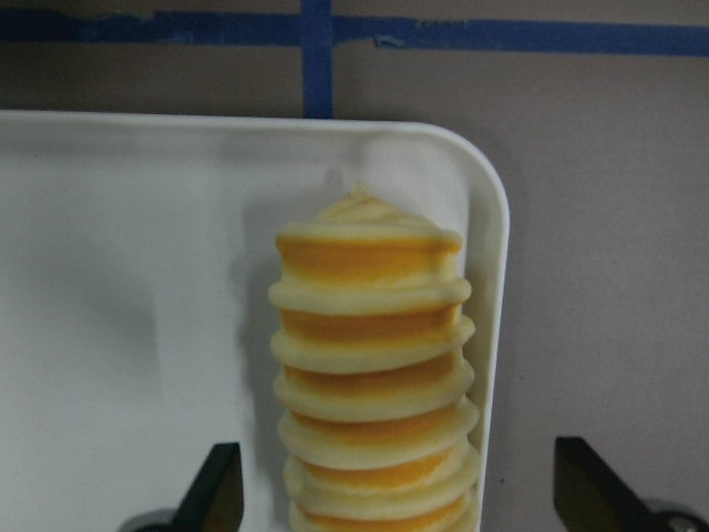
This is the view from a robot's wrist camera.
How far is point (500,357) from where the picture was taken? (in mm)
I'd say 196 mm.
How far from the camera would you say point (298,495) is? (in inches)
Roughly 6.6 in from the viewpoint.
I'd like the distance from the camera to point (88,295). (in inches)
About 7.2 in.
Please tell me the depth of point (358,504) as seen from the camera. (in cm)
Approximately 15.8 cm.
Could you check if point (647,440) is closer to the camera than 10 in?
Yes
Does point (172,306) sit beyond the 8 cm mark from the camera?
Yes
